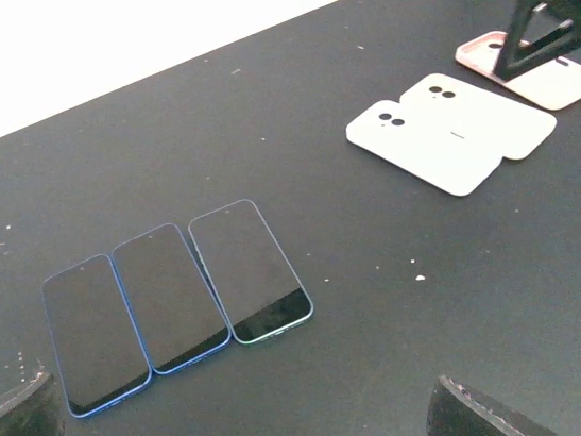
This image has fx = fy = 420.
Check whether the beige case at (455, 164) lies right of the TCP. yep
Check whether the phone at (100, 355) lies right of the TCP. nope
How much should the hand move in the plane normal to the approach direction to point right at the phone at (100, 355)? left 12.4 centimetres and down 15.6 centimetres
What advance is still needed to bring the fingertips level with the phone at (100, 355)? 20.9 centimetres
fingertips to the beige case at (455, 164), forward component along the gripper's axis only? 35.6 centimetres
